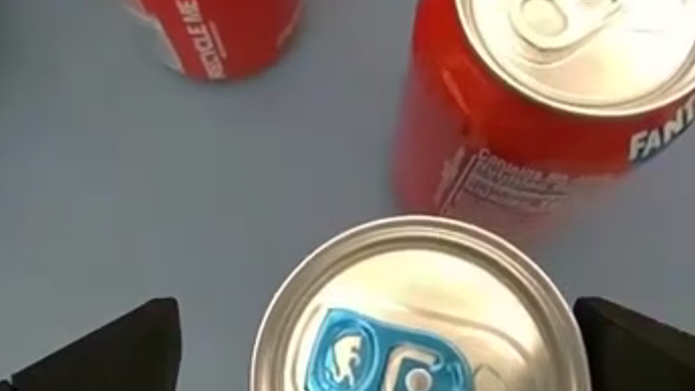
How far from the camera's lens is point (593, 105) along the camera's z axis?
130 mm

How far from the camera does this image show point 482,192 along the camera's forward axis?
6.78 inches

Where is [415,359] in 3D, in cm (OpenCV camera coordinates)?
(1.0, 2.6, 10.1)

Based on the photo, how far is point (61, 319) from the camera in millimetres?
233

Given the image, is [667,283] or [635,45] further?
[667,283]

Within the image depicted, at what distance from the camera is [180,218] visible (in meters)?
0.245

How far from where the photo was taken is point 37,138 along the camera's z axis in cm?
25.2

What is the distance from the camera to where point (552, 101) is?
130 millimetres

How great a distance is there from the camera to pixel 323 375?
0.101 metres

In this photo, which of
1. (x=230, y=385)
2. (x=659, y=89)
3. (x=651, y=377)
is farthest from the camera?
(x=230, y=385)

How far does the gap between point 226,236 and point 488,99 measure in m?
0.134

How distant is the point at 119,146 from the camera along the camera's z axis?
0.828 ft

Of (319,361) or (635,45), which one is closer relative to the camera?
(319,361)

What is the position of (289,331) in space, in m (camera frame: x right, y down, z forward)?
(-0.010, 0.022, 0.105)

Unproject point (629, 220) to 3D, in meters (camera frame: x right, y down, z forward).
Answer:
(0.107, 0.010, 0.252)

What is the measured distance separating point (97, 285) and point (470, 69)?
165 mm

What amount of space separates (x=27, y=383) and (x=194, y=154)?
18.6 centimetres

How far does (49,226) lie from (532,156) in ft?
0.603

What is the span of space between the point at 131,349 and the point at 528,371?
6.0cm

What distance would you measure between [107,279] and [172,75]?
8.5 centimetres

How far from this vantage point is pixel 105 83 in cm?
25.9

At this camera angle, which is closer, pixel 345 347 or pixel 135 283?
pixel 345 347

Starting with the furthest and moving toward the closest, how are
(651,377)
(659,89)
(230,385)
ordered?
(230,385) > (659,89) > (651,377)
